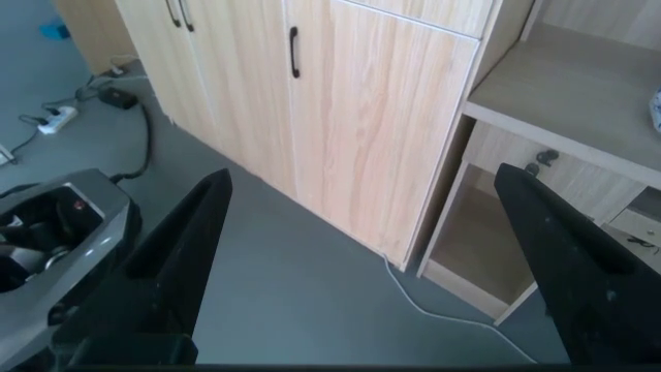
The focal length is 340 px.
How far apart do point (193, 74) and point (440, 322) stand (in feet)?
3.732

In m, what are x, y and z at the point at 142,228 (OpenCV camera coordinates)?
(-0.661, 0.111, 1.182)

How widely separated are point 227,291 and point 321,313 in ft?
1.004

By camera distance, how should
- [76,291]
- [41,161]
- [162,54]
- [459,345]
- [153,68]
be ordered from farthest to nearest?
[41,161] → [153,68] → [162,54] → [459,345] → [76,291]

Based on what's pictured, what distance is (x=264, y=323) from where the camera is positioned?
3.348ft

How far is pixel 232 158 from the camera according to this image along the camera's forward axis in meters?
1.341

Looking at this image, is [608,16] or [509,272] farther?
[509,272]

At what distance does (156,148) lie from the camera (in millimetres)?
1441

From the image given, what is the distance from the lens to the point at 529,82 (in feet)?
2.238

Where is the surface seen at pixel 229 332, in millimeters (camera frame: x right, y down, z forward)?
(-298, 399, 1001)

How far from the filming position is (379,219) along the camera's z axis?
1.014 meters

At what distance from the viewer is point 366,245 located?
3.799 ft

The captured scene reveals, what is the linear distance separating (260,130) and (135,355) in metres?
1.083

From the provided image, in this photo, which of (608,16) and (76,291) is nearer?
(608,16)

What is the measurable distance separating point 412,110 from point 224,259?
78.6 centimetres

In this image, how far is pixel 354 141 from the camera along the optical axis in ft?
2.868

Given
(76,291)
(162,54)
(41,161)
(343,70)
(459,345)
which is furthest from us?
(41,161)

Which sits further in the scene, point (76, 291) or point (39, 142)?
point (39, 142)

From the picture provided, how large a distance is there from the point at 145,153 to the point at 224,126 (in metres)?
0.441

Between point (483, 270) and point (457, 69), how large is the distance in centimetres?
65.9

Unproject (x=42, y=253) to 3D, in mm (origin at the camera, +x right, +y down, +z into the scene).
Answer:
(-852, 165, 997)

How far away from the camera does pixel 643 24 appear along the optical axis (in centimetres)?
75.7

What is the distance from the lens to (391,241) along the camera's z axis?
1.044m
